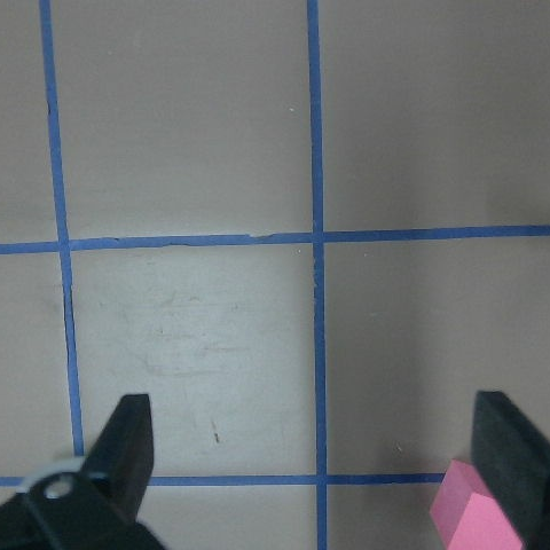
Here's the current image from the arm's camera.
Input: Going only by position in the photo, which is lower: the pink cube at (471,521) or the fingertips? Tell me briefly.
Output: The pink cube at (471,521) is lower in the photo.
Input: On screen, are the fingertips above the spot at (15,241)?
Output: No.
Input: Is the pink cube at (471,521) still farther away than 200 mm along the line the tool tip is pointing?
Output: Yes.
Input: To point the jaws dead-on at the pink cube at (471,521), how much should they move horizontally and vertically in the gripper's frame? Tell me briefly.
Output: 154 mm to the right and 234 mm down, roughly.
